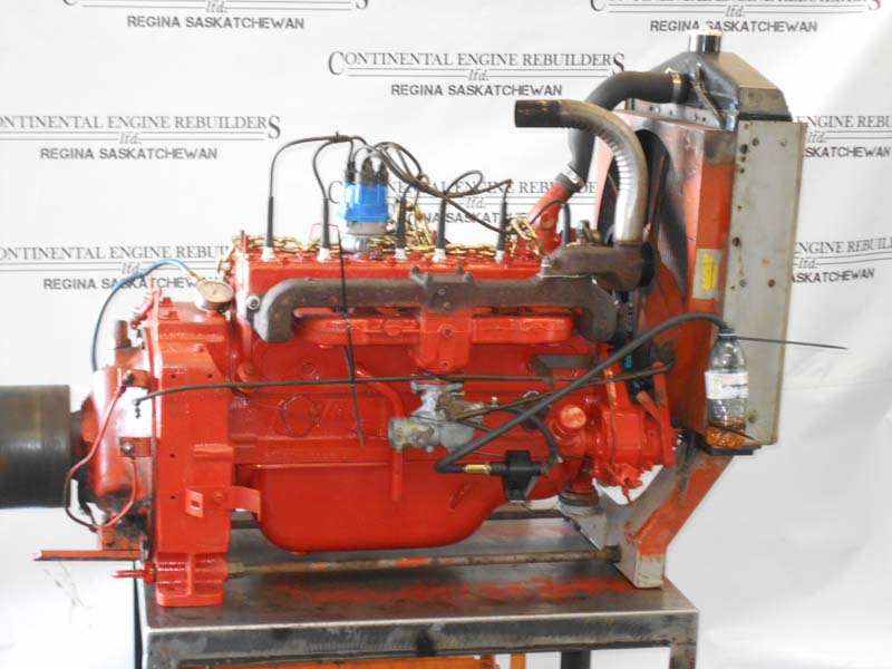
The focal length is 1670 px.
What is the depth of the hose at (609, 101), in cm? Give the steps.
Opposite edges: (557, 180), (679, 73)
Physical span ≈ 28.3 cm
Apparent span = √((679 - 557)² + (180 - 73)²) = 162 px
Distance from the camera = focal length × physical span / apparent span = 1670 × 28.3 / 162 = 291.7 cm
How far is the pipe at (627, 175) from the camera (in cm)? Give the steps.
Opposite edges: (521, 100), (642, 242)
Physical span ≈ 30.7 cm
Apparent span = √((642 - 521)² + (242 - 100)²) = 187 px
Distance from the camera = focal length × physical span / apparent span = 1670 × 30.7 / 187 = 274.2 cm
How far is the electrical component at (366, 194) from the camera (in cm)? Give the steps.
Opposite edges: (367, 156), (367, 222)
Physical span ≈ 11.3 cm
Apparent span = 222 - 156 = 66 px
Distance from the camera = focal length × physical span / apparent span = 1670 × 11.3 / 66 = 285.9 cm
